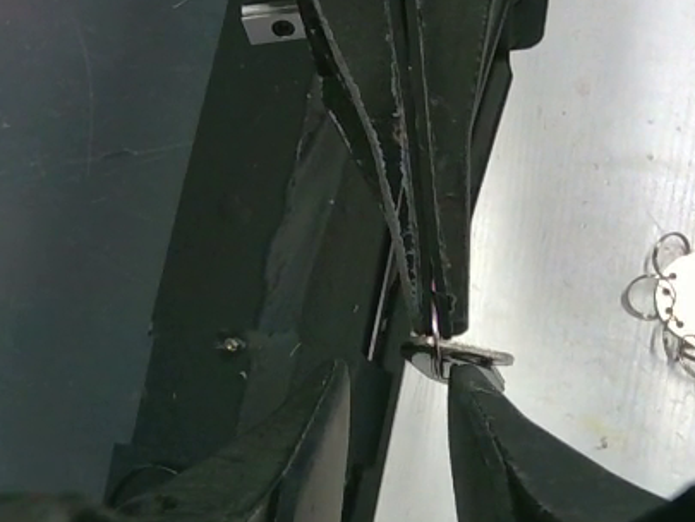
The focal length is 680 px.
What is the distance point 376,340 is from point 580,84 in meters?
0.177

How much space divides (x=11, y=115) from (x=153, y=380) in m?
0.216

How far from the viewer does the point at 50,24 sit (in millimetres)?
486

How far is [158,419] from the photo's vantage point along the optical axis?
397 millimetres

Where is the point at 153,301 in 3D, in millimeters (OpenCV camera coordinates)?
(-115, 25, 414)

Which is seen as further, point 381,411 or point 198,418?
point 198,418

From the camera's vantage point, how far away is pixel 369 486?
0.352 meters

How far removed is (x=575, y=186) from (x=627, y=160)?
0.029 m

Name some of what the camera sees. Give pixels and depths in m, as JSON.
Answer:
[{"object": "white table", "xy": [687, 93], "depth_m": 0.340}, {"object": "small silver metal key", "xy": [459, 351], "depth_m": 0.143}]

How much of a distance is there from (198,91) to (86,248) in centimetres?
12.0

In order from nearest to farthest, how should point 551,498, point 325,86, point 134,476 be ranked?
point 551,498
point 325,86
point 134,476

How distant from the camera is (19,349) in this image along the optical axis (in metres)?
0.439

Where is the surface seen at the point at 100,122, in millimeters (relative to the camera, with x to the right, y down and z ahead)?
(-158, -88, 455)

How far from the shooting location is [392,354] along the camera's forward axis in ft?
1.192

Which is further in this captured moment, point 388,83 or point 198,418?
point 198,418

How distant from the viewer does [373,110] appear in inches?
5.06

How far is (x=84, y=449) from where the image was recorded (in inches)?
16.12

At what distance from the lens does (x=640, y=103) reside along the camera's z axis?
1.138 feet
